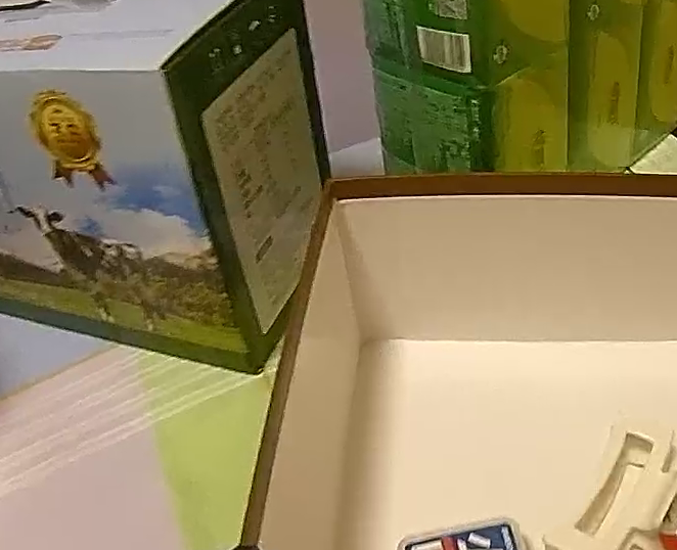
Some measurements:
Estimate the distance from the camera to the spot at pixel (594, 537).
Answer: I'd say 0.309 m.
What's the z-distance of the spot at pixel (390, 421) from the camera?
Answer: Looks like 0.403 m.
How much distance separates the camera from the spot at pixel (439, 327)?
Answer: Maybe 0.429 m.
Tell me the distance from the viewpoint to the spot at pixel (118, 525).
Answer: It's roughly 0.382 m from the lens.
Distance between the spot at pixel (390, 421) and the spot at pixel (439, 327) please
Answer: Just about 0.063 m.
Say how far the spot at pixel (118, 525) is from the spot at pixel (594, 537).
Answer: Just about 0.245 m.
